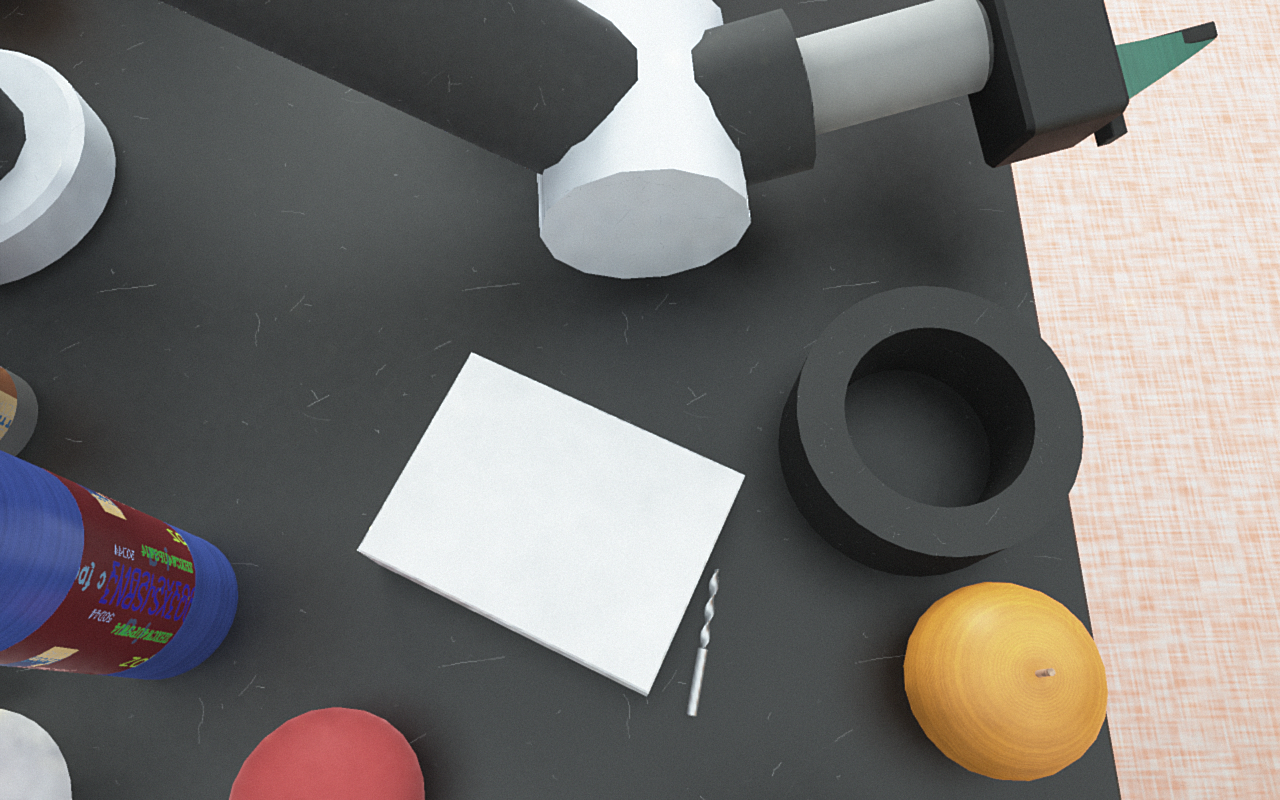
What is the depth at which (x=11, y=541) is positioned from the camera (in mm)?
246

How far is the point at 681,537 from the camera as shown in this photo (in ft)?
1.18

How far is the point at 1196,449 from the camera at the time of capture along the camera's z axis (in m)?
1.17

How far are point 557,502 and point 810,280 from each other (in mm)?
168

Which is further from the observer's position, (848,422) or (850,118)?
(848,422)

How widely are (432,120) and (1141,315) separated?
1.18 metres

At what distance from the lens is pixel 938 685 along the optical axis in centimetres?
32.5

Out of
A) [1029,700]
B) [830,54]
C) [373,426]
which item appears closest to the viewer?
[1029,700]

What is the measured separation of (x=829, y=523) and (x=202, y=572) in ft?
0.82

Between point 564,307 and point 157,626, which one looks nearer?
point 157,626

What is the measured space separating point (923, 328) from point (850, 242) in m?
0.08

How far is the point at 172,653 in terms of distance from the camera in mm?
347

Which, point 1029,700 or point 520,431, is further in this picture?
point 520,431

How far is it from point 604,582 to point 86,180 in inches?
12.17

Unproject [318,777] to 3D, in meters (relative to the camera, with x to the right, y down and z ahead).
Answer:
(-0.107, 0.126, 0.304)

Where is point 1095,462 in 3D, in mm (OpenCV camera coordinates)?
(583, 80, 1165)

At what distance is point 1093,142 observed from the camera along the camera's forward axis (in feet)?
4.36

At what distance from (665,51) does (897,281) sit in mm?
160

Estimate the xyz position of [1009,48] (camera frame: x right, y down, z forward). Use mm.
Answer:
(145, -138, 357)

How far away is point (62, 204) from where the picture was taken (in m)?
0.42

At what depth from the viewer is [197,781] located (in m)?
0.36

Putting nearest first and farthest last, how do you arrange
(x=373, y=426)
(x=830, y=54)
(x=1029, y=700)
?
(x=1029, y=700) < (x=830, y=54) < (x=373, y=426)

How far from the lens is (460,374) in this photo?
381mm
